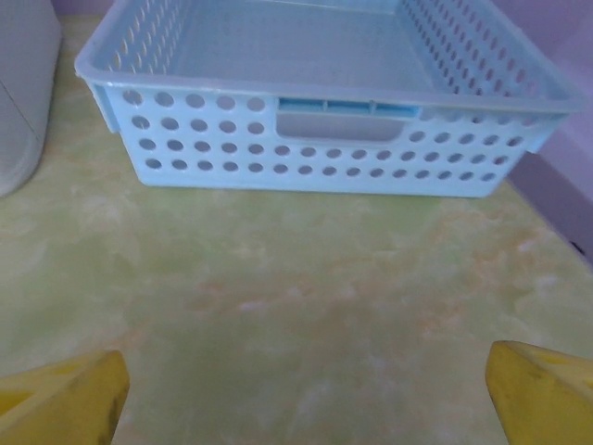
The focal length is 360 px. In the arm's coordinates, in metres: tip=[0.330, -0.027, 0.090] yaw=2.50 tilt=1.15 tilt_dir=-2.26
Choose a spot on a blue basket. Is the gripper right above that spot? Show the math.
Blue basket: at (355, 96)
Where the gripper would land: (288, 430)
Gap right in the image ≈ 0.024 m
Gap up in the image ≈ 0.118 m
Image right, in the arm's axes = (cos(yaw), sin(yaw)) = (cos(2.50), sin(2.50)) = (-0.801, 0.598)
Image up, in the arm's axes = (-sin(yaw), cos(yaw)) = (-0.598, -0.801)
Move = gap right · image right + gap up · image up = 0.024 · (-0.801, 0.598) + 0.118 · (-0.598, -0.801) = (-0.090, -0.080) m
New position = tip + move = (0.330, -0.027) + (-0.090, -0.080) = (0.240, -0.107) m
Length of the move = √((-0.090)² + (-0.080)²) = 0.120 m
Lined up (within 0.02 m)? 0.120 ≥ 0.02, so no
